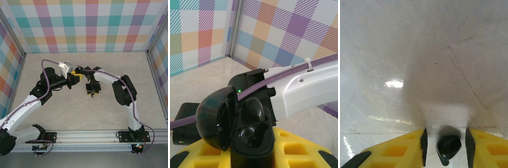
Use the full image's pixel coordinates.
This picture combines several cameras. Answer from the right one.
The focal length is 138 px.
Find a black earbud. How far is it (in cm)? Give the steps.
Pixel: (448, 147)
Edge pixels: (438, 141), (455, 154)
Apparent size = √((455 − 438)² + (154 − 141)²) = 21 px
Actual size ≈ 1.4 cm
Depth = focal length × actual size ÷ apparent size = 138 × 1.4 ÷ 21 = 9.2 cm
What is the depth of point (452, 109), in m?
0.082
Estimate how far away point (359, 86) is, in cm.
7.9
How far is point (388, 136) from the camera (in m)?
0.100
